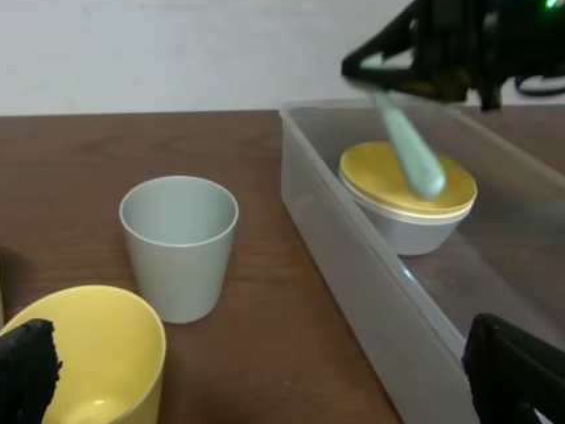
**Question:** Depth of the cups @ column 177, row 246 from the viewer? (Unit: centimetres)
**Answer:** approx. 25.2 centimetres

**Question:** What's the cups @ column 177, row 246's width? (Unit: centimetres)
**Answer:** approx. 6.9 centimetres

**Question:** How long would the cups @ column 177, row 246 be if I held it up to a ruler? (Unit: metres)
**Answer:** approx. 0.103 metres

